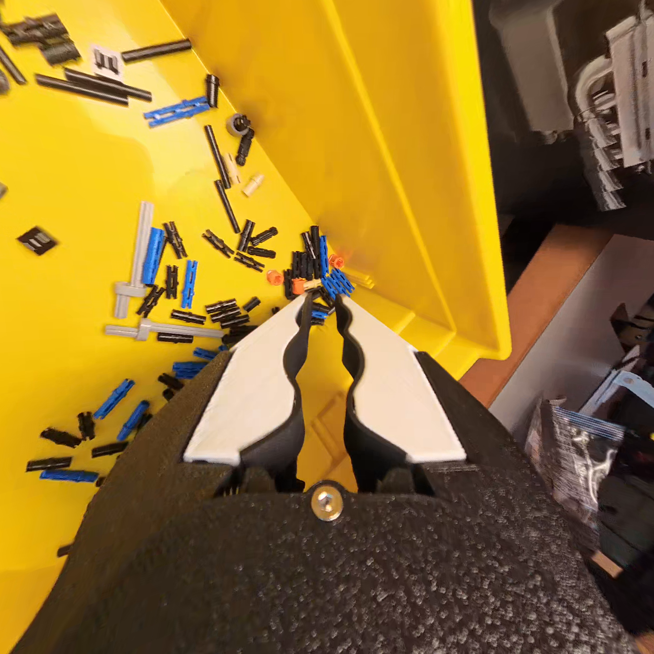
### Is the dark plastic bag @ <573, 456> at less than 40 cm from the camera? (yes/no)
yes

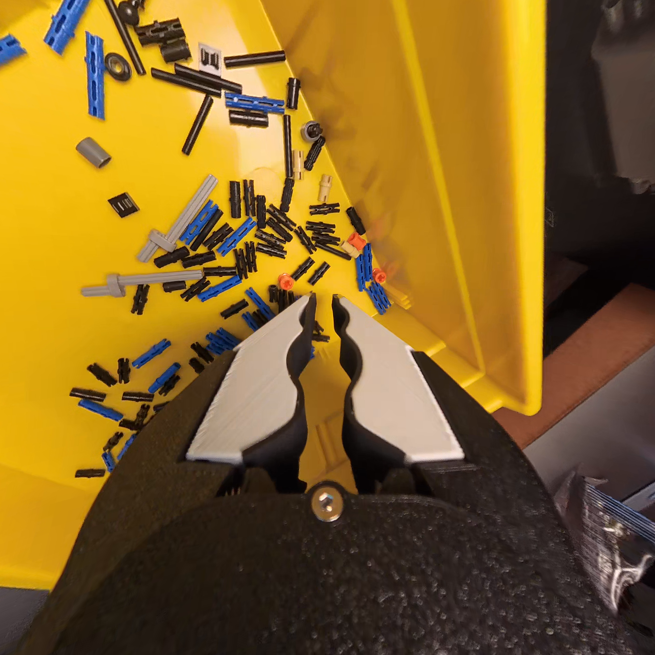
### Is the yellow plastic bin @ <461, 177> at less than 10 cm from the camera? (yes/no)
yes

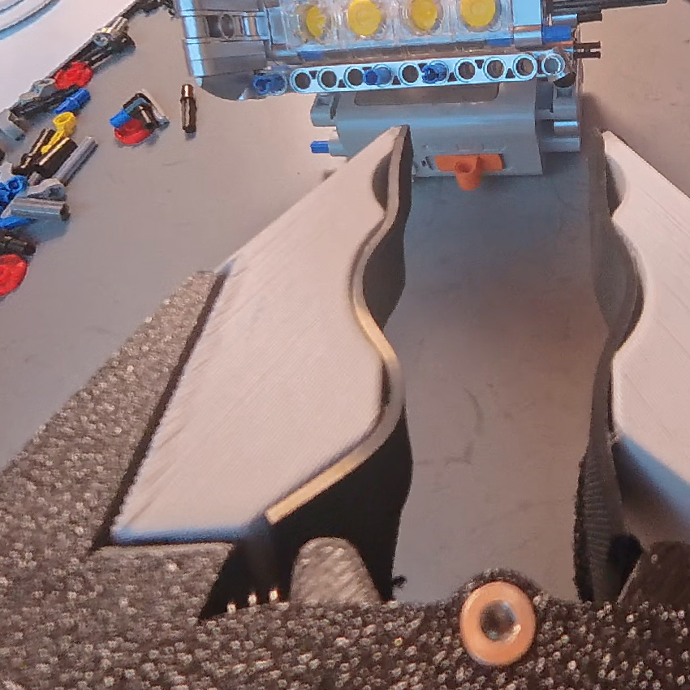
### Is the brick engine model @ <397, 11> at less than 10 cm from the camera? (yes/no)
no

